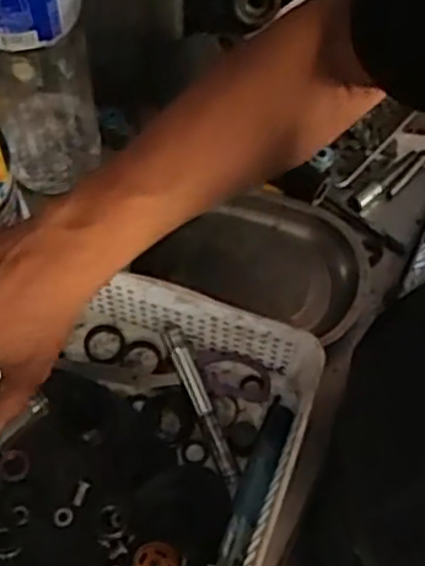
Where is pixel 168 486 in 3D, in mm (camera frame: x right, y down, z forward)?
(-33, 155, 562)

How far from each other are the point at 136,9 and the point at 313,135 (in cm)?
26.7

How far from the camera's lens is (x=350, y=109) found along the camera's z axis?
0.494 metres

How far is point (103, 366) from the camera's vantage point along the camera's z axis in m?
0.605

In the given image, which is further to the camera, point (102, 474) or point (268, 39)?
point (102, 474)

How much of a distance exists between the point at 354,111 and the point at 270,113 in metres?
0.062

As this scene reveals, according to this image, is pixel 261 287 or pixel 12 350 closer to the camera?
pixel 12 350

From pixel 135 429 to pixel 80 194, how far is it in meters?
0.212

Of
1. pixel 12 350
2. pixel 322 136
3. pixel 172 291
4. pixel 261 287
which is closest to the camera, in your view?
pixel 12 350

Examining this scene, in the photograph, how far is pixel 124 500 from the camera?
0.554 meters

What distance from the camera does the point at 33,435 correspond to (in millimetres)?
571

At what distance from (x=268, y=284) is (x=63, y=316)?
247 millimetres

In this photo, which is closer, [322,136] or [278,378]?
[322,136]

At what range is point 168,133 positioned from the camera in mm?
468

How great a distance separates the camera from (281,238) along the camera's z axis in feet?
2.206

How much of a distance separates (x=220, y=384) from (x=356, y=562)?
0.191m

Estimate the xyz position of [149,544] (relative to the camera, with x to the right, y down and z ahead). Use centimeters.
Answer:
(-4.5, 18.8, 52.8)

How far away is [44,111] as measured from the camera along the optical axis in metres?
0.720

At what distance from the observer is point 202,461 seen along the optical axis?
1.891 feet

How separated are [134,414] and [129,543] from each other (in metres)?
0.104

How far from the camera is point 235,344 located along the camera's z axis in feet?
1.926

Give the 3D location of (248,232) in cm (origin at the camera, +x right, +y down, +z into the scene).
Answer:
(3.1, -4.4, 67.6)

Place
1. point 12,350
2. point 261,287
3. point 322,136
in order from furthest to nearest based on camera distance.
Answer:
point 261,287, point 322,136, point 12,350
